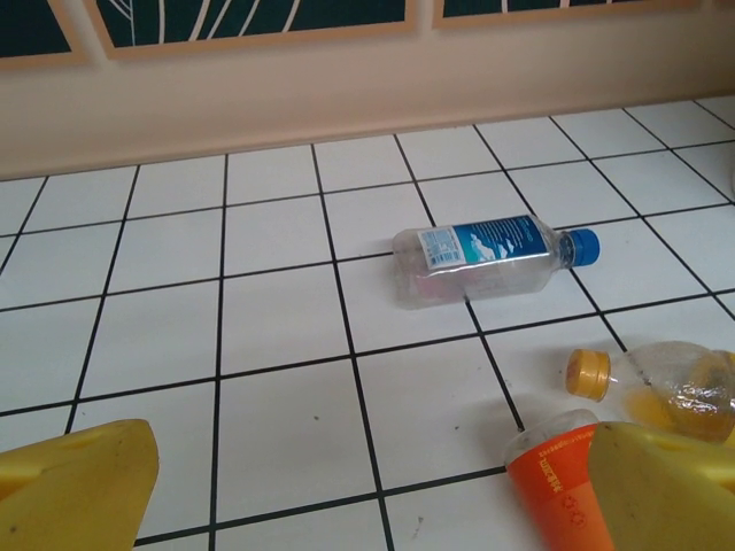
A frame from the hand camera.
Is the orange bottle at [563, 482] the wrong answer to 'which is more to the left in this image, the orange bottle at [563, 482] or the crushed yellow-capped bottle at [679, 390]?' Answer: no
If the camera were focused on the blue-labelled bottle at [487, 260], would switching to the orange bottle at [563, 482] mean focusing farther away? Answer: no
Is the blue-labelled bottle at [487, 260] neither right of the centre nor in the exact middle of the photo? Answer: no
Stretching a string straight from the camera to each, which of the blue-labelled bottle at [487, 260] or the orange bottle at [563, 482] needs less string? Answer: the orange bottle
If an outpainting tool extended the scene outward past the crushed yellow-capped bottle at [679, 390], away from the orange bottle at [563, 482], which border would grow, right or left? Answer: right
